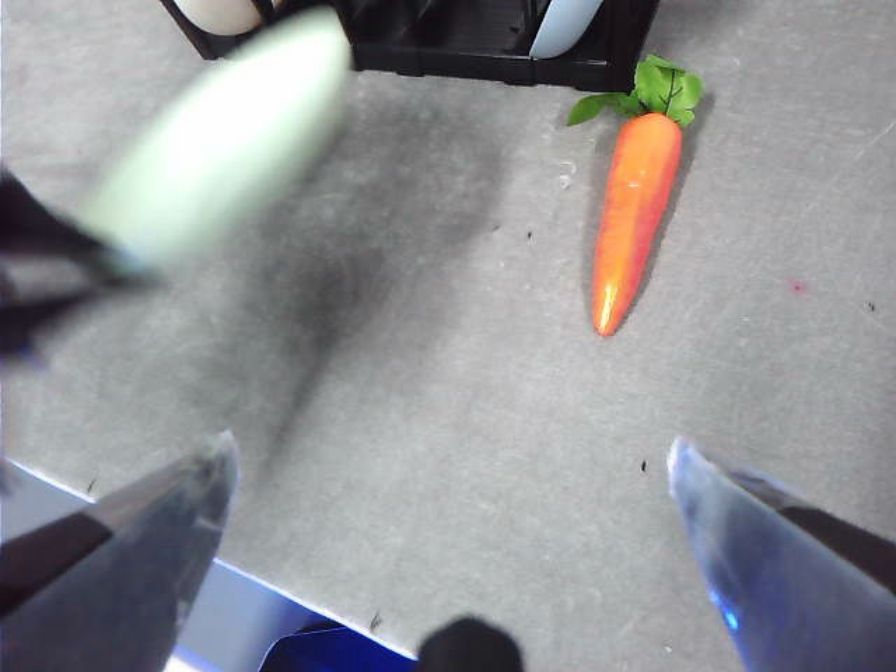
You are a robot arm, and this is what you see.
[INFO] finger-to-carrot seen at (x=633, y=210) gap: 27.1 cm
